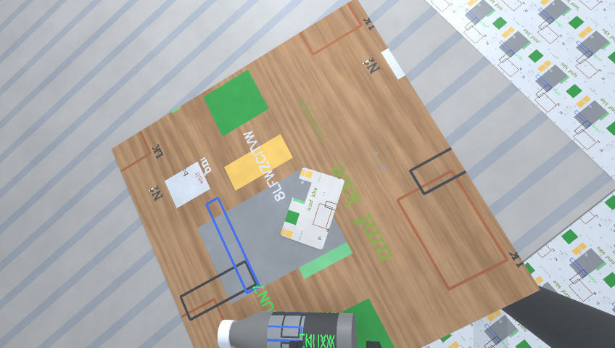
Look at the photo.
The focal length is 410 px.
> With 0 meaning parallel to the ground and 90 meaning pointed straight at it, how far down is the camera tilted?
~75°.
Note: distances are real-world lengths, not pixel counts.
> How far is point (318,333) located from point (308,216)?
~13.2 cm.
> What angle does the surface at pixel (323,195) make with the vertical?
~90°.
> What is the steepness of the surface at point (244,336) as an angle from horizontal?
~24°.
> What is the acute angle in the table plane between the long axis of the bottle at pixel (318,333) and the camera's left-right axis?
~1°.
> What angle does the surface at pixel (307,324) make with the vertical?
~47°.
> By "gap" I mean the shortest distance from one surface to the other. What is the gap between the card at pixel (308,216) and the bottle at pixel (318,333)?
~7.0 cm.
